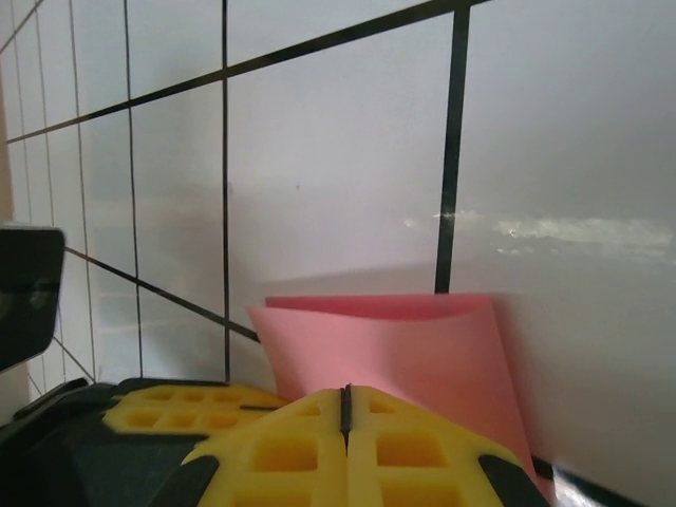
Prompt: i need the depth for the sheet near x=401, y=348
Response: Approximately 10.6 cm.

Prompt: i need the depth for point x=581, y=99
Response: Approximately 7.7 cm.

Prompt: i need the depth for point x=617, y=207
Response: Approximately 7.5 cm.

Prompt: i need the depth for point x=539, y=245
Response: Approximately 8.5 cm.

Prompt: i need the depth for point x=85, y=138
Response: Approximately 29.0 cm.

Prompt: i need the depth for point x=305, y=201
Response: Approximately 13.4 cm.

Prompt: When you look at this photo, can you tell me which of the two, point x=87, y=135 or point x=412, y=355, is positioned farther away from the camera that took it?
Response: Point x=87, y=135.

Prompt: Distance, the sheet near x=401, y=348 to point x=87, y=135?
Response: Approximately 28.2 cm.

